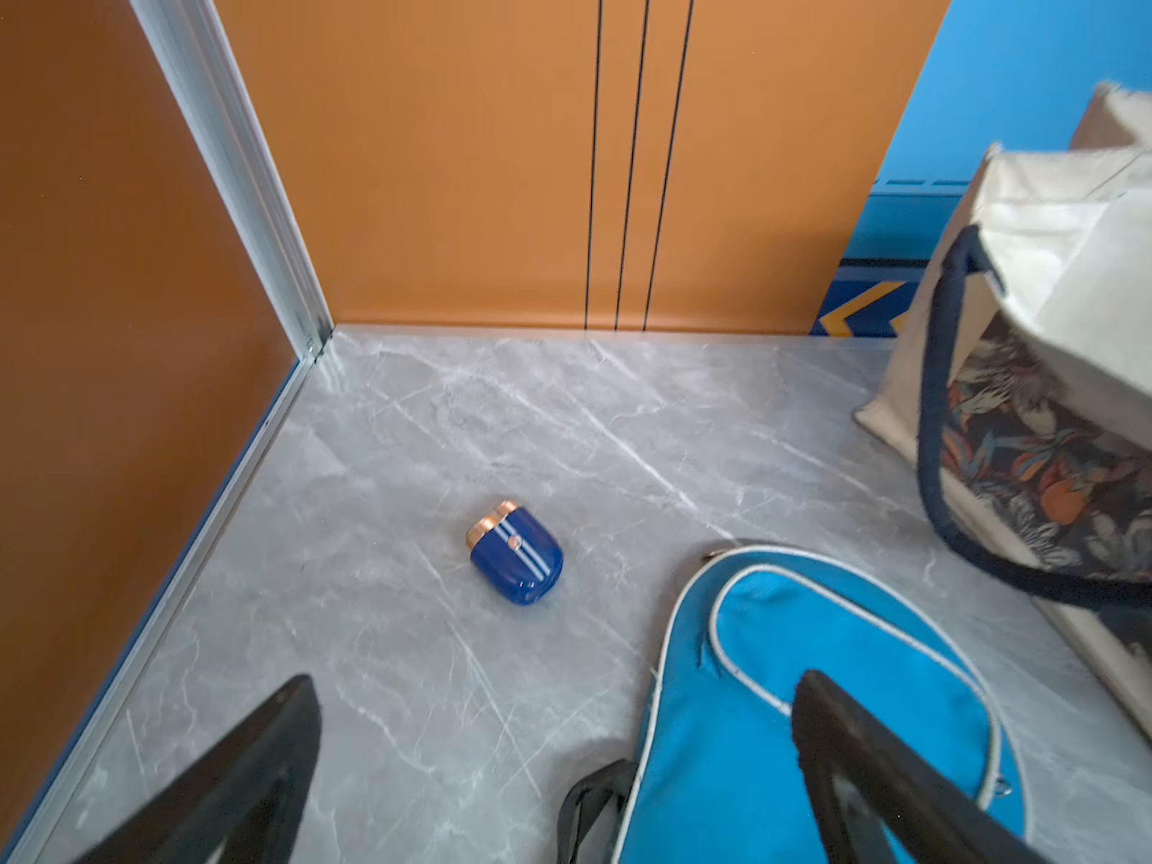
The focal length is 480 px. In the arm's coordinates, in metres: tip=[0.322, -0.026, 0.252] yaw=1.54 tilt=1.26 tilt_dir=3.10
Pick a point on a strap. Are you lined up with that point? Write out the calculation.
Strap: at (942, 325)
Where the gripper would land if lowered vertically: (551, 856)
Offset right in the picture ≈ 0.232 m
Offset up in the picture ≈ 0.213 m
Picture right, in the arm's axes = (cos(yaw), sin(yaw)) = (cos(1.54), sin(1.54)) = (0.031, 1.000)
Picture up, in the arm's axes = (-sin(yaw), cos(yaw)) = (-1.000, 0.031)
Move = offset right × picture right + offset up × picture up = 0.232 × (0.031, 1.000) + 0.213 × (-1.000, 0.031) = (-0.206, 0.239) m
Goal = tip + move = (0.322, -0.026) + (-0.206, 0.239) = (0.116, 0.213) m
Distance to move = √((-0.206)² + 0.239²) = 0.316 m
Lined up (within 0.02 m)? 0.316 ≥ 0.02, so no
